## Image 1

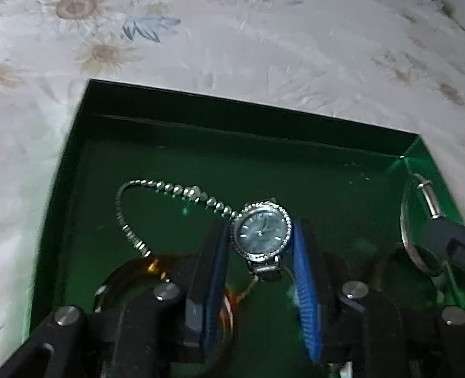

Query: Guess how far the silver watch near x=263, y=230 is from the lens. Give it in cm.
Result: 11.7
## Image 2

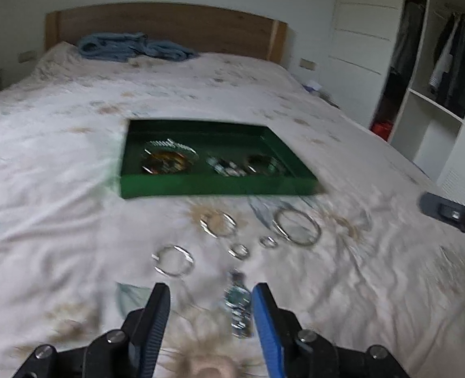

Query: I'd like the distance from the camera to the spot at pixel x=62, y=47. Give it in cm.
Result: 114.5
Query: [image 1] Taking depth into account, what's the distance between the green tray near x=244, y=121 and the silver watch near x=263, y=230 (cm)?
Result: 15.5
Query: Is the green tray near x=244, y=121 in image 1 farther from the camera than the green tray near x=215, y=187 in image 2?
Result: No.
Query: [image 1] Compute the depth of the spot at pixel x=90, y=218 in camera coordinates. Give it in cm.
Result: 19.2
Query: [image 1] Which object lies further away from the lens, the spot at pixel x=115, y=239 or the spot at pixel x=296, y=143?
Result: spot at pixel x=296, y=143
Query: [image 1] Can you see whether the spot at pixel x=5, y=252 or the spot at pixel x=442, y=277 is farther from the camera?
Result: spot at pixel x=442, y=277
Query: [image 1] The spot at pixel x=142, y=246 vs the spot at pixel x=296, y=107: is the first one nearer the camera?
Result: Yes.
